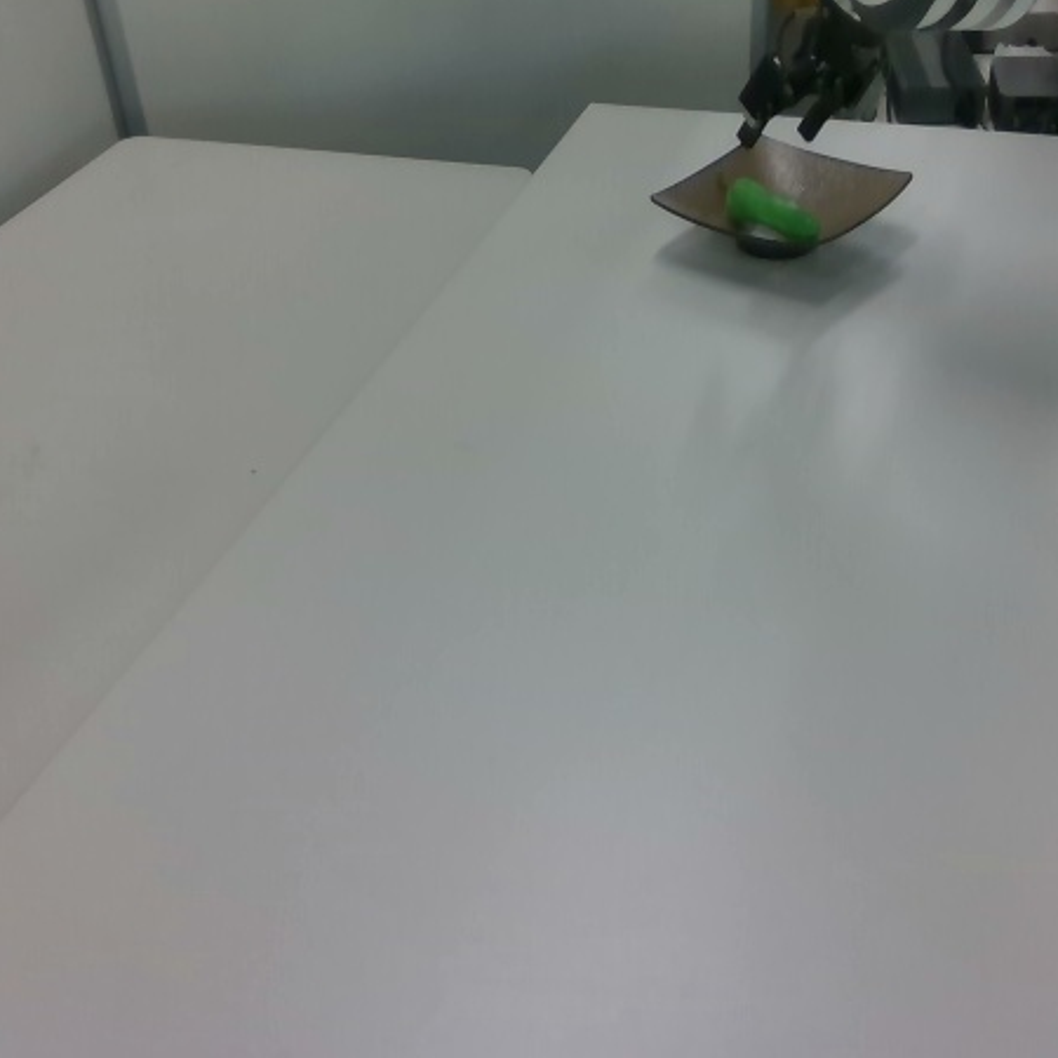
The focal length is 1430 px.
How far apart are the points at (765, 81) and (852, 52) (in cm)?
8.4
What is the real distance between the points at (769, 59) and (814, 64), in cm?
4.5
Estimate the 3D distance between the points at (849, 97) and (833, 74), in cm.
6.2
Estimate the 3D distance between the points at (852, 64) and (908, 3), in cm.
20.3
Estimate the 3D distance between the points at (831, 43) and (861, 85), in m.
0.113
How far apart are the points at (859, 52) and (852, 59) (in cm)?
0.9
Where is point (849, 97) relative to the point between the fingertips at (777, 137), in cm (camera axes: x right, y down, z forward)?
7.1, -3.7, -1.6
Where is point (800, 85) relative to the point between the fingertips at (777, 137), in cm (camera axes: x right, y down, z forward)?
0.8, -3.1, -7.9
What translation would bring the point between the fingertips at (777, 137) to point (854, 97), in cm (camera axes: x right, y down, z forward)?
7.6, -3.6, -1.8
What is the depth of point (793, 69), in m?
1.383
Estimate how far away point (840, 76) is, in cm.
140.6
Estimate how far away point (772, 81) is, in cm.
137.4
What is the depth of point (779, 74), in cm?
136.5
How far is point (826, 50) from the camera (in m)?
1.357
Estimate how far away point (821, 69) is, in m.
1.393
